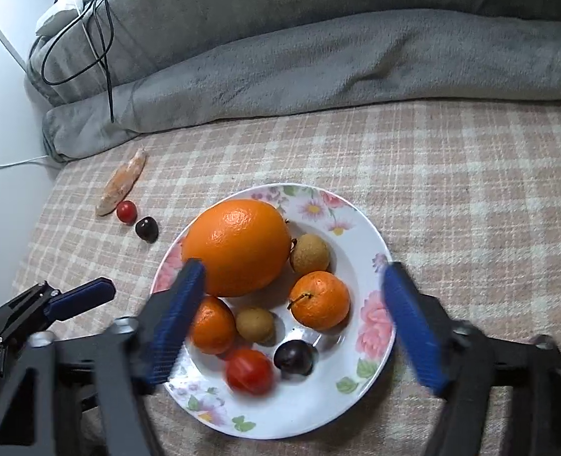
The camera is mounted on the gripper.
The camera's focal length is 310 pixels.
1. Please report the distance between the lens and the spot at pixel [483, 200]. Tell me briefly.
Somewhere near 195mm.
2. How much distance separates the camera from the spot at pixel [439, 4]? Tell me briefly.
Close to 204mm.
3. Any idea how far the spot at pixel [67, 286] is from the spot at pixel [483, 200]? Tell me briefly.
Best guess: 447mm.
